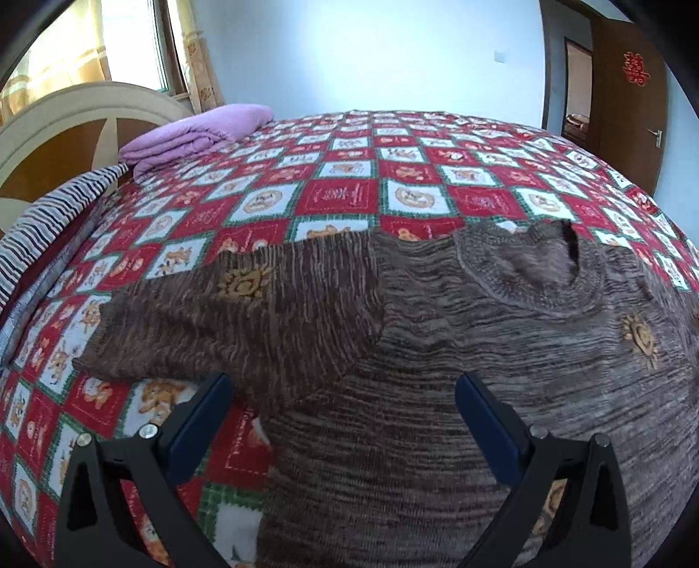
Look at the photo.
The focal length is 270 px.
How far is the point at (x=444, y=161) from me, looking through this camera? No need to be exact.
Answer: Somewhere near 40 cm.
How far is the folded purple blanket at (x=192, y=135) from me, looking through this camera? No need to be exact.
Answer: Somewhere near 64 cm.
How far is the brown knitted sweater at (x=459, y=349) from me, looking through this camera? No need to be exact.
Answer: Somewhere near 15 cm.
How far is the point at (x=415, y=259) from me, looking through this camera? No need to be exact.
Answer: Somewhere near 22 cm.
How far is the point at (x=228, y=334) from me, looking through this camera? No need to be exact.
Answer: Somewhere near 17 cm.
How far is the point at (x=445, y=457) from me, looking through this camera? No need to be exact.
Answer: Somewhere near 11 cm.
